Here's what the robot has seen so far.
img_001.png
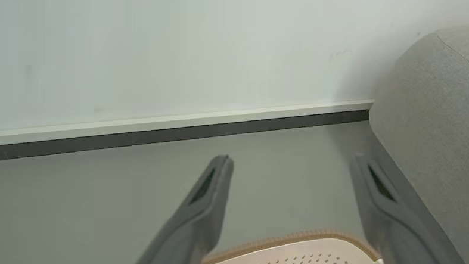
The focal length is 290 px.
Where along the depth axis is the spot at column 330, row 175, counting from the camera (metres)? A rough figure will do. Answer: ~0.64 metres.
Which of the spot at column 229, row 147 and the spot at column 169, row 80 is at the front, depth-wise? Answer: The spot at column 169, row 80.
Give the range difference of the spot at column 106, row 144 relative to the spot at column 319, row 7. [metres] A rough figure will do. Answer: ~0.13 metres.
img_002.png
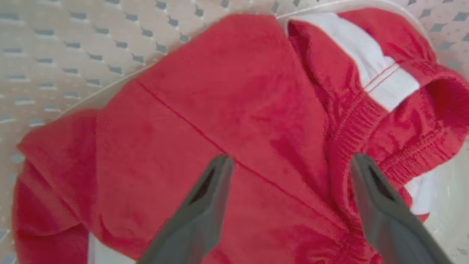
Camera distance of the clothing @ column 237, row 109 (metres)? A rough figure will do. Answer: ~0.15 metres.
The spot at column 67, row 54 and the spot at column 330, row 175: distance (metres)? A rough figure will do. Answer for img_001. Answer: ~0.55 metres.
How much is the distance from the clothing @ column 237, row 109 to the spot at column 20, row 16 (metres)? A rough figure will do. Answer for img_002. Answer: ~0.09 metres.
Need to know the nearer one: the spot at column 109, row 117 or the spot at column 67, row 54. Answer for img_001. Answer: The spot at column 67, row 54.
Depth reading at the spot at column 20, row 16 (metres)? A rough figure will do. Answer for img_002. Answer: ~0.11 metres.
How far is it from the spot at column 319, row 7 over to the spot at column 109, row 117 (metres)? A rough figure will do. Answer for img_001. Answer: ~0.47 metres.
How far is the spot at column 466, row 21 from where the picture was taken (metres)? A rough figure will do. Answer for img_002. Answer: ~0.12 metres.
